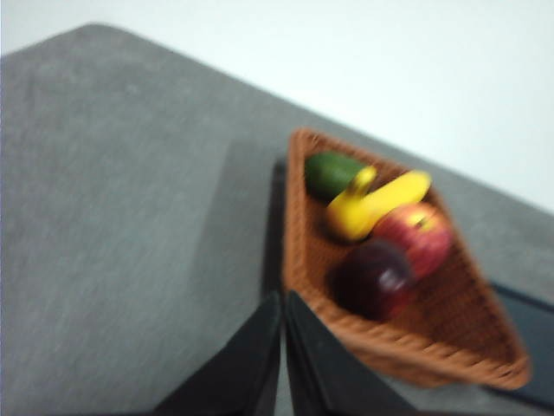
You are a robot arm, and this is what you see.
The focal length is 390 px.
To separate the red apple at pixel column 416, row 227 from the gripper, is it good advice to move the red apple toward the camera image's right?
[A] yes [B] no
[A]
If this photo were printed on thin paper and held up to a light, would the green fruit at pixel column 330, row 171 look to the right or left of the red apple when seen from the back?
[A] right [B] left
[A]
